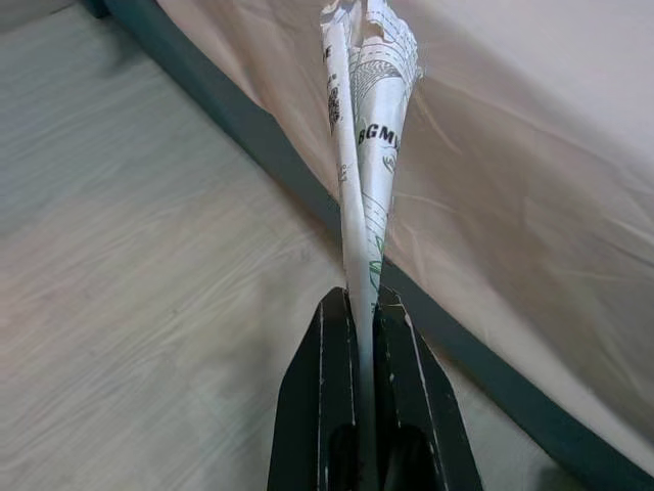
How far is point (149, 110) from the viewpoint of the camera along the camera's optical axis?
2.560 ft

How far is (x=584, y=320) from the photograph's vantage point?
0.293 metres

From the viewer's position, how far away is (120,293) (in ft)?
1.965

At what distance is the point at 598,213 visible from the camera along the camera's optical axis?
0.800 ft

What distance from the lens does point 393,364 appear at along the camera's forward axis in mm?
73

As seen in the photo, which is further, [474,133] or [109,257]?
[109,257]

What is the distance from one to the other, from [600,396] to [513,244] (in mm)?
141

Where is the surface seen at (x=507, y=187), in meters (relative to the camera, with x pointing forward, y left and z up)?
(0.282, -0.120, 0.038)

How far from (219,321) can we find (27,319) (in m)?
0.266

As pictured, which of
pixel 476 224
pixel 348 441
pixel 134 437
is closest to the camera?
pixel 348 441

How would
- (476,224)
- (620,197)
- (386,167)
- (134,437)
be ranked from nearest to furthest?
1. (386,167)
2. (620,197)
3. (476,224)
4. (134,437)

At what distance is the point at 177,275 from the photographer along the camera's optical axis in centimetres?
61.2

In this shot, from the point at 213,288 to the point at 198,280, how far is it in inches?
1.00

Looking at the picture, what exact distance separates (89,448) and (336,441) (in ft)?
1.904

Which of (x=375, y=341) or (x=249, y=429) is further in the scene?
(x=249, y=429)

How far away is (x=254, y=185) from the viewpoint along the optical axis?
2.247 ft

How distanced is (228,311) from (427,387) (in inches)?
21.64

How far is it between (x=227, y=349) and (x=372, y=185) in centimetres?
51.8

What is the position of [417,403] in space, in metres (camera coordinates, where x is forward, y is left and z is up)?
(0.068, -0.014, -0.026)

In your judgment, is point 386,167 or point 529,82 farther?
point 529,82

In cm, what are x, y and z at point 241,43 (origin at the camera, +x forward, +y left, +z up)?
(43.8, 9.3, 21.1)

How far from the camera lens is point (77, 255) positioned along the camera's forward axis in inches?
24.49

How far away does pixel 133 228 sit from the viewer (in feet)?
2.108
